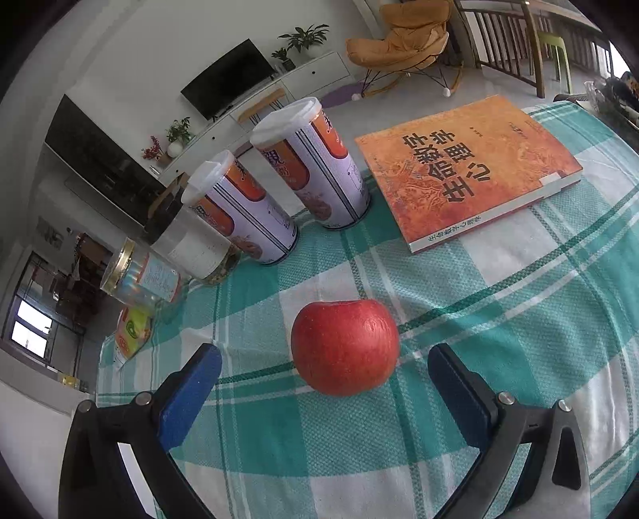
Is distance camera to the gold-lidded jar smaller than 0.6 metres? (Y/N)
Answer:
Y.
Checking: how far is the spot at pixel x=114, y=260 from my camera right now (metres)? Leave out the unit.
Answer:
0.251
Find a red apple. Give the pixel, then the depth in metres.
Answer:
x=345, y=347, 0.119 metres
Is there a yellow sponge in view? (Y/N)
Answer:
N.
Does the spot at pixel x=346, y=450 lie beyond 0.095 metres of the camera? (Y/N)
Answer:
Y.
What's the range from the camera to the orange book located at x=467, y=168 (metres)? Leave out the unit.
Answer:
0.171
